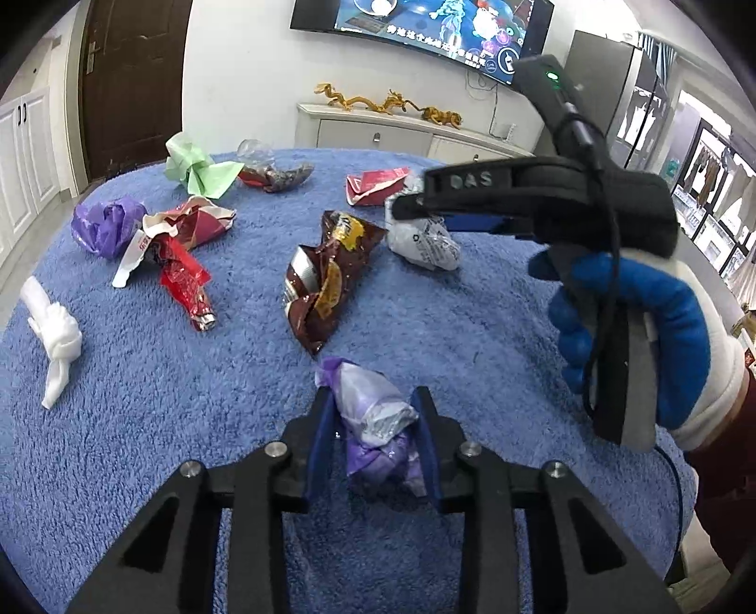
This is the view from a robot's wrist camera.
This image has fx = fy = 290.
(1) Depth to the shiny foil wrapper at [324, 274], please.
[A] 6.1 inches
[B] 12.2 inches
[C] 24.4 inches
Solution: [A] 6.1 inches
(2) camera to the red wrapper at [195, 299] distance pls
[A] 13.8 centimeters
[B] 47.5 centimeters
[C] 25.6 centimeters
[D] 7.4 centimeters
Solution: [A] 13.8 centimeters
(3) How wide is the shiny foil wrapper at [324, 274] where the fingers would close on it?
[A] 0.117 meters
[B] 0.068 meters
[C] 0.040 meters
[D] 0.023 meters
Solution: [C] 0.040 meters
